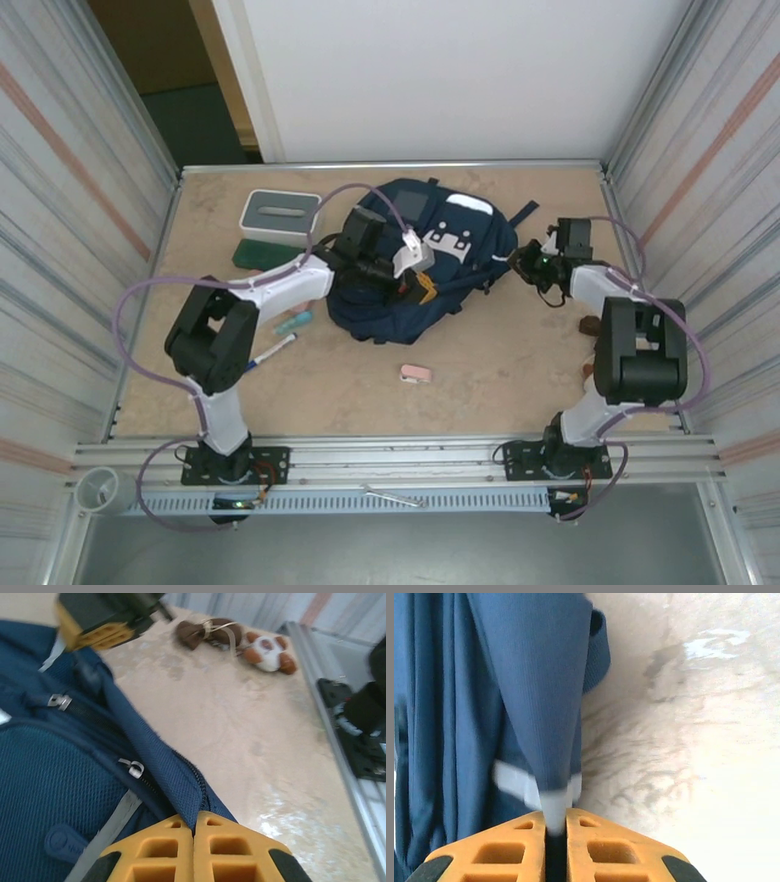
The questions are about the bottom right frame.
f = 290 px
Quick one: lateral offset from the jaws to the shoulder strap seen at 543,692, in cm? Left 0.5 cm.
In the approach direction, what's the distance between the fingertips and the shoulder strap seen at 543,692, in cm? 1.5 cm.
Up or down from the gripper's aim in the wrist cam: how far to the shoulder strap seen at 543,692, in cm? Up 4.0 cm.
